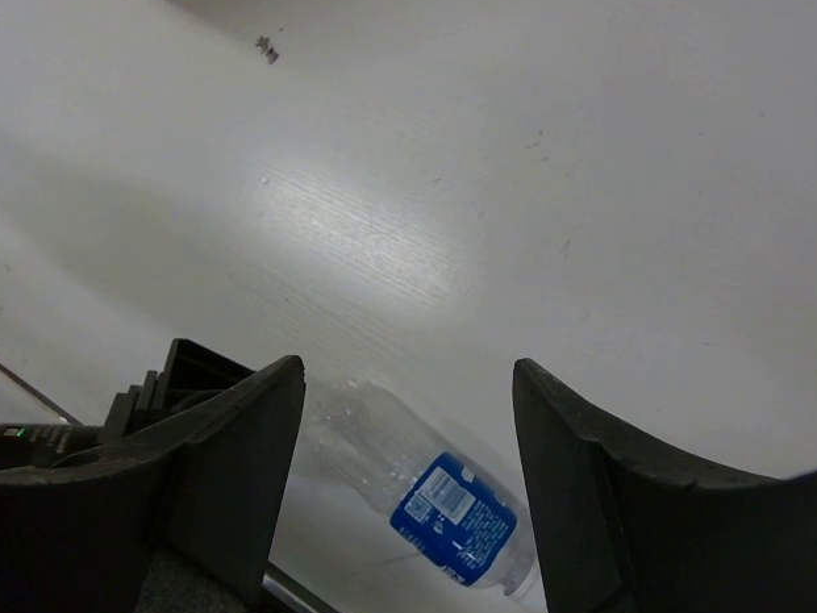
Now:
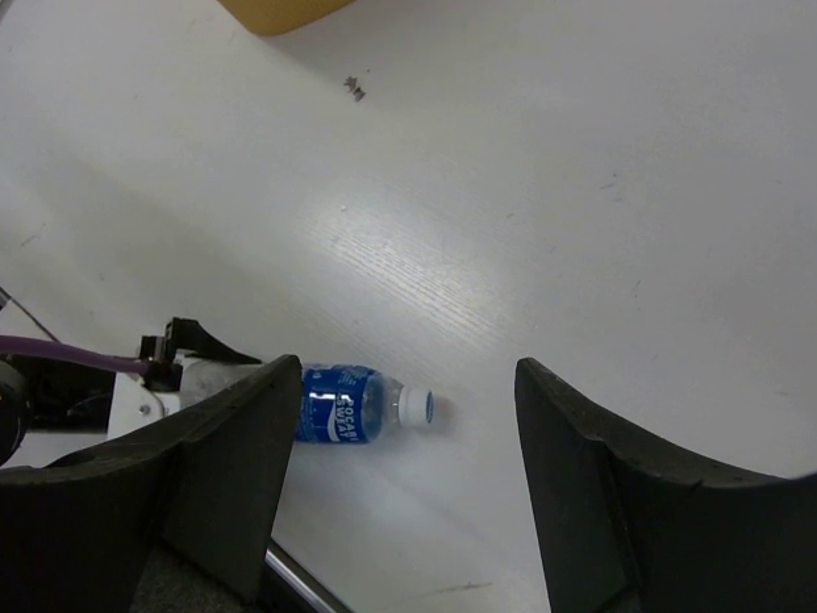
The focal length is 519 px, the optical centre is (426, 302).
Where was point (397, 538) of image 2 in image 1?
[344, 513]
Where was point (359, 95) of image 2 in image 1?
[273, 56]
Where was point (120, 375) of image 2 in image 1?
moved
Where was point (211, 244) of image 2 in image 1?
[126, 225]
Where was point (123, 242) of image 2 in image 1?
[28, 229]
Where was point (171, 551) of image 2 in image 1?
on the gripper
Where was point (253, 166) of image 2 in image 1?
[164, 139]
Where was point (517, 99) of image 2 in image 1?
[438, 55]
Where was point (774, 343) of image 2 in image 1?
[698, 296]
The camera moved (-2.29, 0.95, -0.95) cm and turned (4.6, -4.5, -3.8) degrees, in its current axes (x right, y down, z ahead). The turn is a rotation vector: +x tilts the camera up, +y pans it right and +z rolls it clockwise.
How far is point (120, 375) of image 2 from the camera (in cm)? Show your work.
In image 1: it moved, so can't triangulate
Depth by eye ≈ 30.5 cm
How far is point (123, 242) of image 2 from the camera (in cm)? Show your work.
In image 1: (28, 229)
Lens distortion: small
Without the rotation = (28, 229) rotated by (-4.6, 4.5, 3.8) degrees = (96, 251)
Shift in x = 96 − 123 = -27 px
Pixels from centre = 96 − 426 = -330 px
Depth = (focal length × move right − pixels from centre × move ahead) ÷ shift = (519 × (-2.29) − (-330) × (-0.95)) ÷ (-27) = (-1188.51 − 313.5) ÷ (-27) = -1502.01 ÷ (-27) = 55.6 cm
